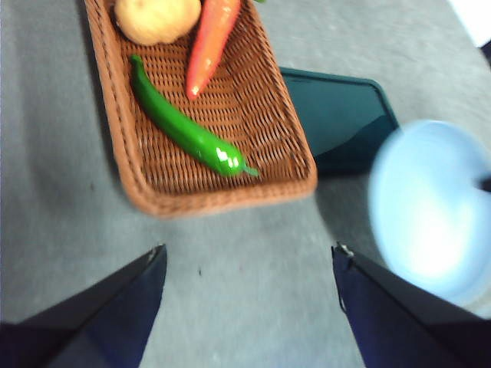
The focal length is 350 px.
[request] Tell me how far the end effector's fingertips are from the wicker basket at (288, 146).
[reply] 250 millimetres.
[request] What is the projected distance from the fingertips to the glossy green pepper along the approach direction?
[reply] 219 millimetres.
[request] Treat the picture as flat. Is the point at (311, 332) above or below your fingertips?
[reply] Below.
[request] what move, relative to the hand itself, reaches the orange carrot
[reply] Left: 43 millimetres; up: 86 millimetres; forward: 293 millimetres.
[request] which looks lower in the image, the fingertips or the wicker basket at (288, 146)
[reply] The fingertips.
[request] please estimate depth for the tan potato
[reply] 343 millimetres.
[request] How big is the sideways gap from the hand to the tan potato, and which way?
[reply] Left: 94 millimetres.
